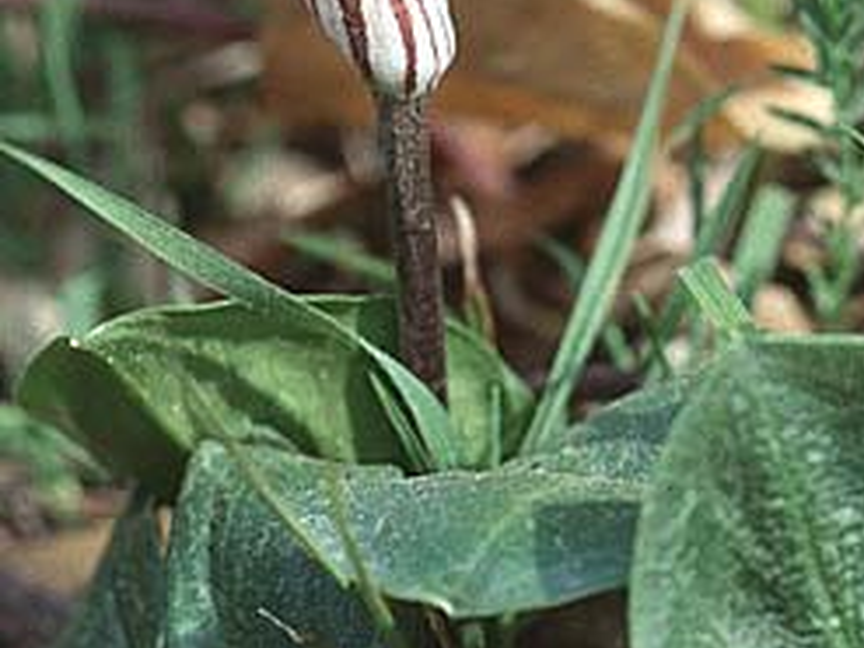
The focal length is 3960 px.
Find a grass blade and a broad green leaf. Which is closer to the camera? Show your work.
Grass blade: pixel (606, 253), depth ≈ 38.5 cm
Broad green leaf: pixel (442, 516), depth ≈ 32.6 cm
Comparison: 32.6 < 38.5
Closer: broad green leaf
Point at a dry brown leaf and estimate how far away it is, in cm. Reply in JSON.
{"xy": [536, 19], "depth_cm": 49.8}
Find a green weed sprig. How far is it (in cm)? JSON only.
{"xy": [848, 110], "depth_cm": 40.1}
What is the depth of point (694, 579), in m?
0.32
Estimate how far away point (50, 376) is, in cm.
37.5
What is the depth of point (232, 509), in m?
0.36
